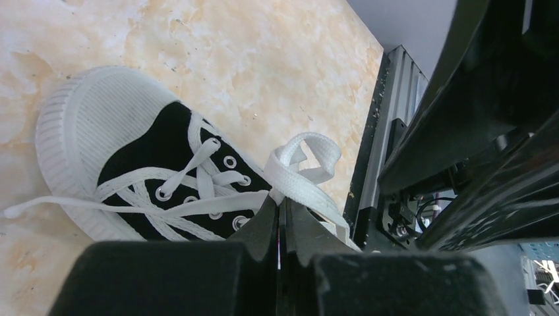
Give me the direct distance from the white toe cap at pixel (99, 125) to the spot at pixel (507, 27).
I'd say 19.3 cm.

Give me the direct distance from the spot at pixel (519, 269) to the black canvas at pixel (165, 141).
I'd say 77.9 cm.

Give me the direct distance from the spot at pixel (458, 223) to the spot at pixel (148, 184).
I'd say 14.7 cm.

